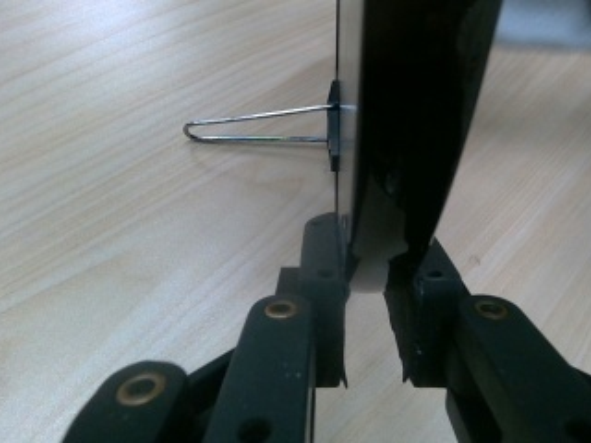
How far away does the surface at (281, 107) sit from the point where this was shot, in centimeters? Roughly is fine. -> The surface at (281, 107) sits about 22 cm away.
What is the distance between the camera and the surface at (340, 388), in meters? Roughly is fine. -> About 0.16 m.
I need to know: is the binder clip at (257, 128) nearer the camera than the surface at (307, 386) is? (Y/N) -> N
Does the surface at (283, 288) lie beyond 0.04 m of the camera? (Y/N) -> Y
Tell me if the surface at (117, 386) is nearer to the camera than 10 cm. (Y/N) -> Y
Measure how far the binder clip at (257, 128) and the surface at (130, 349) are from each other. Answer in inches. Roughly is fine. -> Roughly 5 in.
